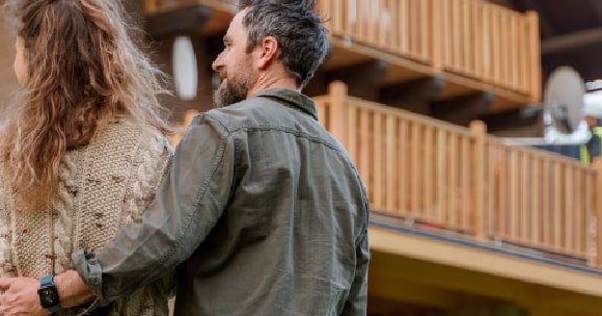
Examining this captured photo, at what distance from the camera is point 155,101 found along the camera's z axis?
12.0ft

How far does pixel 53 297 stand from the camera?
3.39 m

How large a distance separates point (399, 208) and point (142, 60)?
32.4 ft

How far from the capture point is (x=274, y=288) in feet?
11.6

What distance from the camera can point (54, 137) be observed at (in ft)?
11.5

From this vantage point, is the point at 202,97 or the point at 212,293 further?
the point at 202,97

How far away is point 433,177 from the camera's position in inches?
563

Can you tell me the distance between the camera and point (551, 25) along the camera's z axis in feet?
64.8

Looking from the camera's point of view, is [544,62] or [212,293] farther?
[544,62]

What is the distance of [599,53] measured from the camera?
19.9 meters

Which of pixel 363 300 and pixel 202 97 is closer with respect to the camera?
pixel 363 300

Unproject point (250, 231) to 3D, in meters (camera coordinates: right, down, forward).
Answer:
(-0.11, 0.16, 3.59)

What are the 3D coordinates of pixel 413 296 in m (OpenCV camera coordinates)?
(1.07, 1.32, 15.36)

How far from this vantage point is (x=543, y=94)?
19949 mm

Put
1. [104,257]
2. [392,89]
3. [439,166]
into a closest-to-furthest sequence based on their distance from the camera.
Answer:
[104,257] → [439,166] → [392,89]

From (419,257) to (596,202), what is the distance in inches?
106

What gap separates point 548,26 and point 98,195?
16.7m

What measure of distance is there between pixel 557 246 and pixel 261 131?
1154 centimetres

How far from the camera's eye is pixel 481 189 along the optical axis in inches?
558

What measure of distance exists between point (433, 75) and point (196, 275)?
42.9 ft

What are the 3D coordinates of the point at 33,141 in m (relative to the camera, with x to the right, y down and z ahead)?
(-0.58, -0.04, 3.48)

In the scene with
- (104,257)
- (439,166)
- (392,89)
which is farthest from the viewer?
(392,89)

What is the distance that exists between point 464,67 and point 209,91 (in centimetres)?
309
